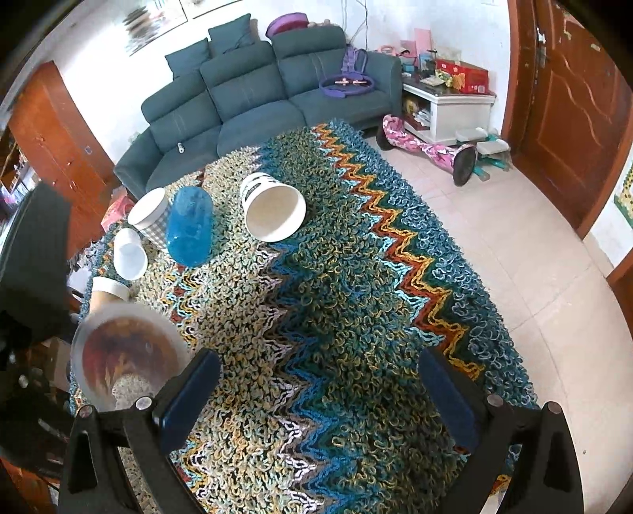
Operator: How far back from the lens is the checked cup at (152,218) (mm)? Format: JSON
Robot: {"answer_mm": 267}
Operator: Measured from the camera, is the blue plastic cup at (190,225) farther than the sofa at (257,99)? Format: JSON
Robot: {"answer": false}
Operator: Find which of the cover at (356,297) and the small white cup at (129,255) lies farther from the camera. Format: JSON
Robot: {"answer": "small white cup"}
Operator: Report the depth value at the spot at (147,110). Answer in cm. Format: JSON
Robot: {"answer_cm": 121}
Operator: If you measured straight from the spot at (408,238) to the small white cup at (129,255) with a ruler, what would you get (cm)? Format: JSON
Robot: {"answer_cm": 39}
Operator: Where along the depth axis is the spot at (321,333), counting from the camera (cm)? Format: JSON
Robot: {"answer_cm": 22}
